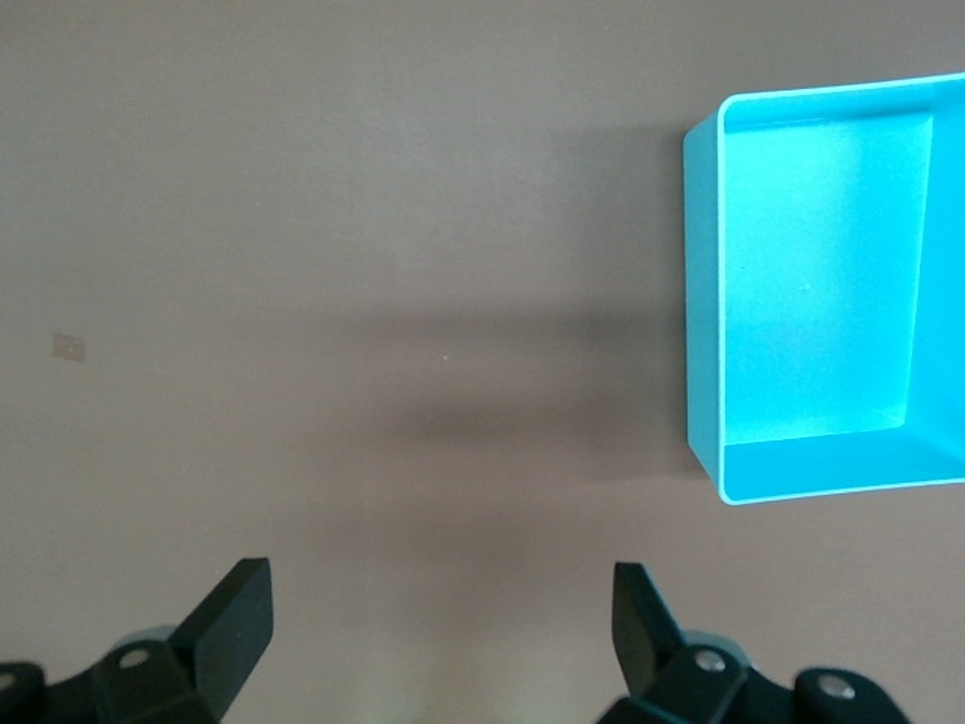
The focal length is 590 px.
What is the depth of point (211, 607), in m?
0.124
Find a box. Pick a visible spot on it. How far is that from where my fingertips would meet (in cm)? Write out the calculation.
Where the fingertips would meet: pixel (447, 576), depth ≈ 16.4 cm
Box: pixel (816, 270), depth ≈ 54.0 cm
Forward = object depth - fingertip depth = 54.0 - 16.4 = 37.6 cm
Right of the fingertips ≈ 31.8 cm
Down from the fingertips ≈ -14.7 cm
Total distance = √(forward² + right² + down²) = √(37.6² + 31.8² + (-14.7)²) = 51.4 cm
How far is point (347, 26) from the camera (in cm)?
48.3
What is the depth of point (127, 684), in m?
0.099
